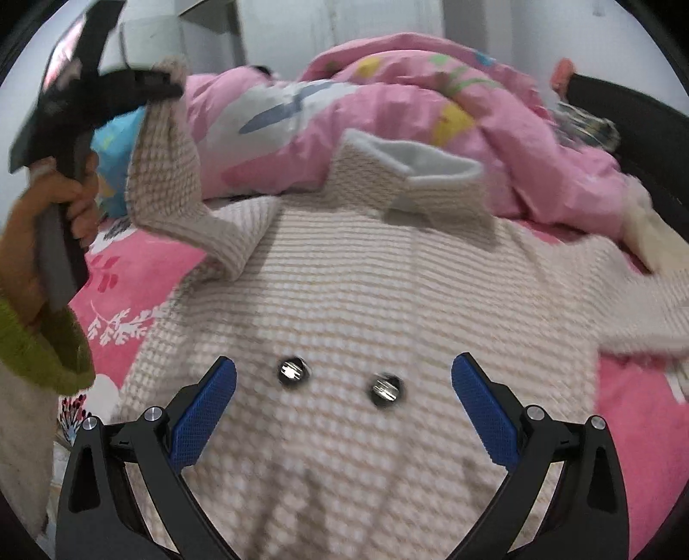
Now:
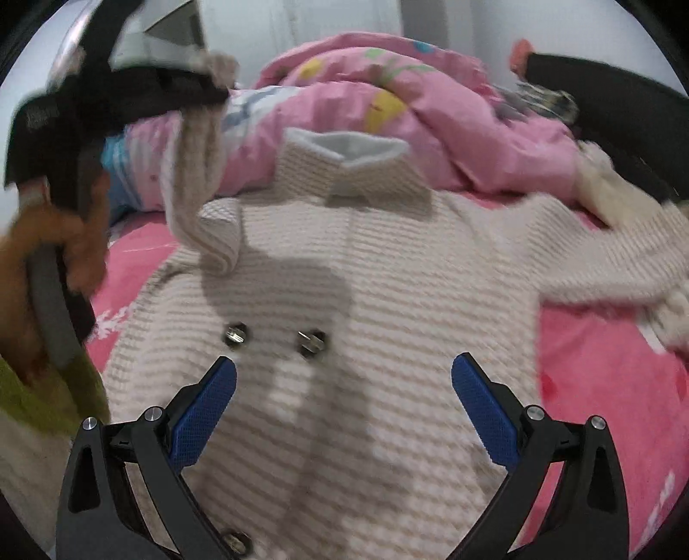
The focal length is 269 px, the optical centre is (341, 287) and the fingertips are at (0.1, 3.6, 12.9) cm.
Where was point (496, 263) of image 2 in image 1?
[561, 308]
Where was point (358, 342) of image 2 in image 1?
[431, 389]
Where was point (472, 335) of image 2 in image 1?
[539, 385]
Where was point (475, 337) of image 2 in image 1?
[542, 388]
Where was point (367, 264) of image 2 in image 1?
[433, 295]
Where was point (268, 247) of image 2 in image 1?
[321, 261]
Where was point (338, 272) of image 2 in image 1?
[404, 302]
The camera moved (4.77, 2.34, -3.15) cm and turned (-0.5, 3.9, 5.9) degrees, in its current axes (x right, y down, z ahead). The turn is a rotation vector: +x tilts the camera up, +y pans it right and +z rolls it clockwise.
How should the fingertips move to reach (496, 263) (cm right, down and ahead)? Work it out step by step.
Same point in image 1: (561, 308)
Lens distortion: too large to triangulate
Depth ≈ 25.5 cm
Right of the camera ≈ 16.7 cm
Down from the camera ≈ -2.6 cm
From the fingertips = (right, down, depth) - fingertips = (16.7, -2.6, 25.5) - (0.1, 3.6, 12.9) = (16.6, -6.2, 12.6) cm
Is that point where the fingertips would close? no
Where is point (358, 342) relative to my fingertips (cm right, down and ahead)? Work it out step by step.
Same point in image 1: (431, 389)
Lens distortion: too large to triangulate
Depth ≈ 21.8 cm
Right of the camera = (x - centre x) × depth / focal length = (358 - 341) × 21.8 / 269 = 1.4 cm
Down from the camera = (y - centre y) × depth / focal length = (342 - 287) × 21.8 / 269 = 4.5 cm
From the fingertips = (right, down, depth) - fingertips = (1.4, 4.5, 21.8) - (0.1, 3.6, 12.9) = (1.3, 0.9, 8.9) cm
Is that point where the fingertips would close? no
